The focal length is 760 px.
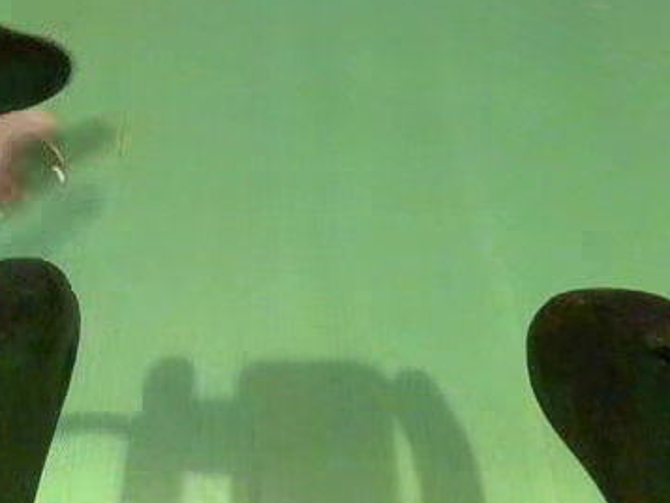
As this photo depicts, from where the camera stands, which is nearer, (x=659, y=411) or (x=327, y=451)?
(x=659, y=411)

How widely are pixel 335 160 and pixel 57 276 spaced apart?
0.716 ft

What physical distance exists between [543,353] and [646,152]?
25.0 centimetres

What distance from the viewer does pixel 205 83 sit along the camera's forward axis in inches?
12.77

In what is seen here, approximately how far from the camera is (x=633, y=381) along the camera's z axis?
85 mm

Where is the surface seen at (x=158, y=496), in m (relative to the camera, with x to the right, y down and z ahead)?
(-0.053, 0.074, 0.223)

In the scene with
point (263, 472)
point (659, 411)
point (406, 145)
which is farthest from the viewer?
point (406, 145)

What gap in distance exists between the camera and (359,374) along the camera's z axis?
254 mm

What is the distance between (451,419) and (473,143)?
122 mm

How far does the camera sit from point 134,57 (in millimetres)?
330

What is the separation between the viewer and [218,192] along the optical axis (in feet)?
0.955

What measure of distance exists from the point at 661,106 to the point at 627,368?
11.35 inches

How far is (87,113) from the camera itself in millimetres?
307

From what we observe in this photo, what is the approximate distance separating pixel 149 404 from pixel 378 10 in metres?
0.220

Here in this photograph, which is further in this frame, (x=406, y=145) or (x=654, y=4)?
(x=654, y=4)

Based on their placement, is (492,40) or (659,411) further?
(492,40)

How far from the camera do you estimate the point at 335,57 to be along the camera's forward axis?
343 millimetres

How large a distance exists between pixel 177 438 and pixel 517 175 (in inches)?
6.63

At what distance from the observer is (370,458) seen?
239 mm

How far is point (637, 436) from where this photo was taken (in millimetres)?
86

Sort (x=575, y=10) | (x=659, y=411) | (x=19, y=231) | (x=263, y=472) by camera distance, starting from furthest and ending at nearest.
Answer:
(x=575, y=10)
(x=19, y=231)
(x=263, y=472)
(x=659, y=411)

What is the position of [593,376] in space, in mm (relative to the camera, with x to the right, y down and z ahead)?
(30, 15, 93)

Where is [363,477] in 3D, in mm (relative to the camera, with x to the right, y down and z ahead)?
(8, 70, 235)
